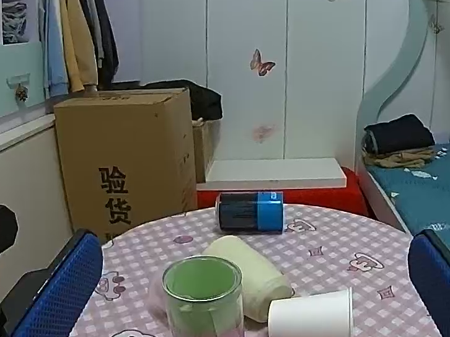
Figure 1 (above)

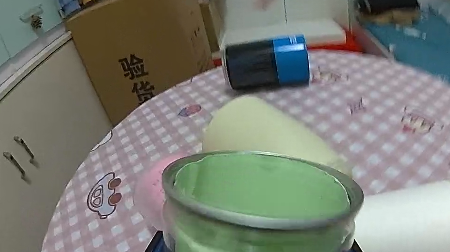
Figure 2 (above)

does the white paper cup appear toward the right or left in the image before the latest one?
right
